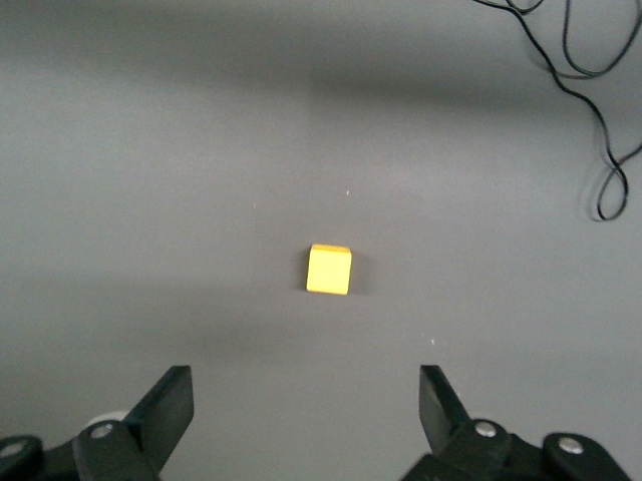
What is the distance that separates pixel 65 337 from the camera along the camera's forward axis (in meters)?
0.536

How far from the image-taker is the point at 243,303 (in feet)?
1.733

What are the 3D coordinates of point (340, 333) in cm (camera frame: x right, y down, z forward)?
(2.3, 12.5, 53.3)

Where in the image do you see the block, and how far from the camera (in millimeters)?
(329, 270), 473 millimeters

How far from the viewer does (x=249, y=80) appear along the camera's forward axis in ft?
1.622

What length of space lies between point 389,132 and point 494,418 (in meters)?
0.424

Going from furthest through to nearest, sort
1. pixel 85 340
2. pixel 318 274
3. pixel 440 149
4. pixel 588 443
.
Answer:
pixel 85 340, pixel 440 149, pixel 318 274, pixel 588 443

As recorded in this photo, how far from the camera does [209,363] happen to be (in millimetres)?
538

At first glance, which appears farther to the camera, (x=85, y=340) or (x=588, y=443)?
(x=85, y=340)

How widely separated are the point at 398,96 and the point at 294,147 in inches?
5.86

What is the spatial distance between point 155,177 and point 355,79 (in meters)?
0.289

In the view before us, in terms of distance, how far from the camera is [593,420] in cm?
54.5

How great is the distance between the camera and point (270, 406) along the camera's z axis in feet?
1.789

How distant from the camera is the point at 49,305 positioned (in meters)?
0.531

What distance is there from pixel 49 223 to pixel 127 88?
210mm

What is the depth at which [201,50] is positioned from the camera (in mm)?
490

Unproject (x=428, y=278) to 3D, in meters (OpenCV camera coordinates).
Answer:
(0.142, 0.049, 0.523)

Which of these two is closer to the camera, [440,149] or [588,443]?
[588,443]
